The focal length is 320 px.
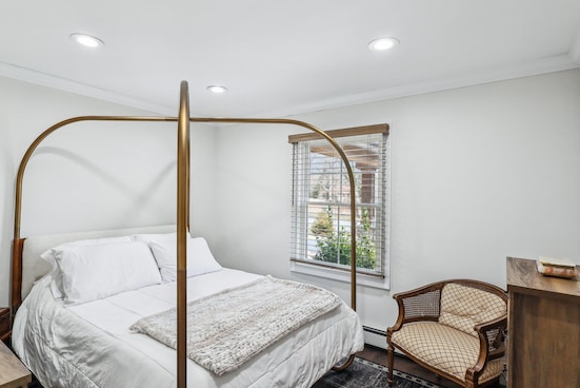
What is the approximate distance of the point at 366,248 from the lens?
10.3 ft

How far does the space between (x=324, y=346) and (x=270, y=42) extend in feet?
6.80

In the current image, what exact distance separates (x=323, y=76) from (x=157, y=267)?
227 cm

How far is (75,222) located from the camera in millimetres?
2915

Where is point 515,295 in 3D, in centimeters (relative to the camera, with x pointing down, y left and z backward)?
(39, -86, -125)

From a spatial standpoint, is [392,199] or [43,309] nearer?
[43,309]

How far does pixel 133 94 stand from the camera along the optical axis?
10.3ft

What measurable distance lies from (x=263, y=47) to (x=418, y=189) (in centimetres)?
178

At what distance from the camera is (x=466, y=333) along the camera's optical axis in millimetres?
2444

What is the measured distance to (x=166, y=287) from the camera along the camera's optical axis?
2.73 metres

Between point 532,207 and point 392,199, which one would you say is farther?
point 392,199

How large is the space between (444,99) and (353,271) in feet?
5.45

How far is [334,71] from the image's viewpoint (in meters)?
2.55

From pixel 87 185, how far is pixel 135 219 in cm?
60

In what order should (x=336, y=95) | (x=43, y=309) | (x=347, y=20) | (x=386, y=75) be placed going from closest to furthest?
(x=347, y=20), (x=43, y=309), (x=386, y=75), (x=336, y=95)

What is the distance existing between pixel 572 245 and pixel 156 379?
2755mm

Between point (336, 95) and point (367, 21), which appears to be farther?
point (336, 95)

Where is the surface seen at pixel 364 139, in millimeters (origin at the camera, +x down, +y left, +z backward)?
(-538, -735, -3134)

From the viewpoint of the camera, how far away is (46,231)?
2732mm

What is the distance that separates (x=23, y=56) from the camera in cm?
226

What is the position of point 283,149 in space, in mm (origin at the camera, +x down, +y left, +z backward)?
(-519, 77, -3639)

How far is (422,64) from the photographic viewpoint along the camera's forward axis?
2.40 metres

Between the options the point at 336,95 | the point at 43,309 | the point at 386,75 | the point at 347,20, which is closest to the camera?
the point at 347,20
